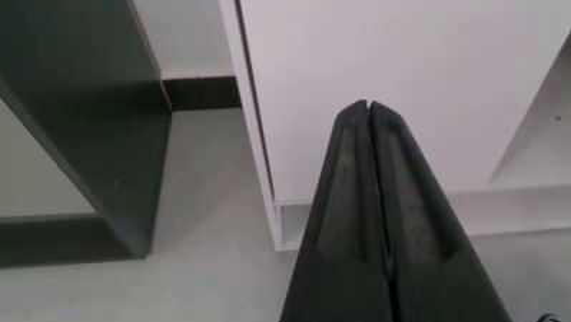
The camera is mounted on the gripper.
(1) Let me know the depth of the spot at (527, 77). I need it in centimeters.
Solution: 25.5 cm
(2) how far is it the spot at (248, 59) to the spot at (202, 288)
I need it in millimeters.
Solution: 257 mm
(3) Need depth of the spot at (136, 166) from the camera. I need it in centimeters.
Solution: 42.4 cm
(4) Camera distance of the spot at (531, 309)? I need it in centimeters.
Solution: 40.3 cm
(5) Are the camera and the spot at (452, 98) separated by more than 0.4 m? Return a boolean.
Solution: false
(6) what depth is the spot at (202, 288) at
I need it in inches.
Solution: 17.0 in
